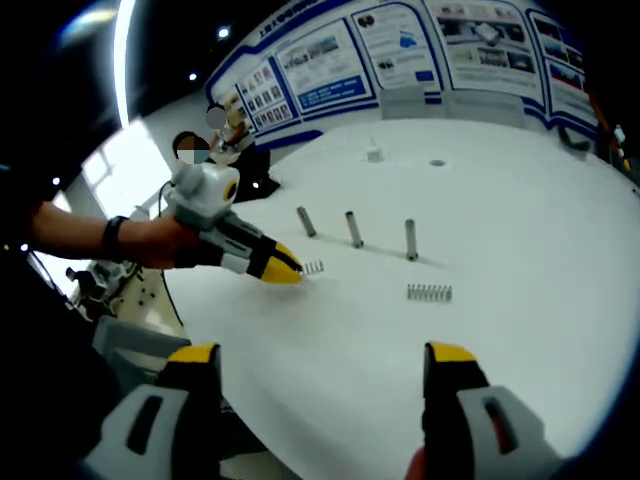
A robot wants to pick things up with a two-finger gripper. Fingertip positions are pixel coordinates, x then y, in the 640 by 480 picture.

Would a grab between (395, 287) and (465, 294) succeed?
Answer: Yes

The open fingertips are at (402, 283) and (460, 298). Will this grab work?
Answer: Yes

